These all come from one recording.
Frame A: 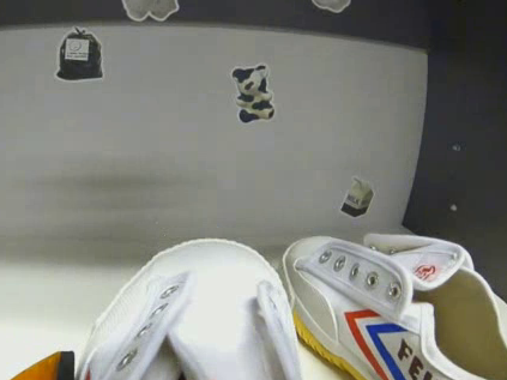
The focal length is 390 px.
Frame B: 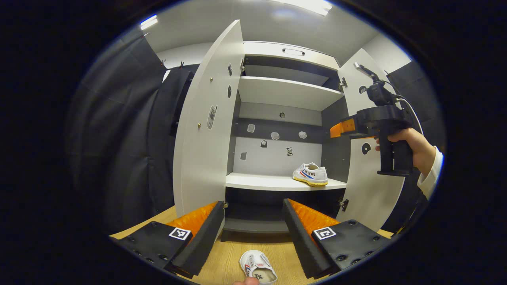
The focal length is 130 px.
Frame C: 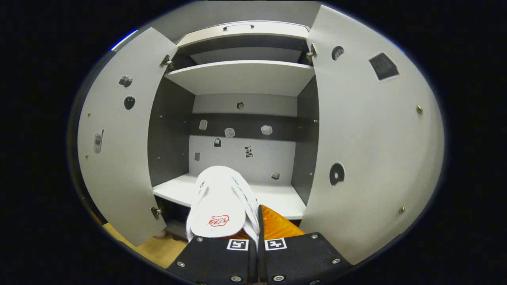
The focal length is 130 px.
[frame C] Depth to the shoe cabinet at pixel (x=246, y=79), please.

About 39.1 cm.

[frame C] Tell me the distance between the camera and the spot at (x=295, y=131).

Depth: 53.5 cm.

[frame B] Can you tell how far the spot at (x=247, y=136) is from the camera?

About 71.6 cm from the camera.

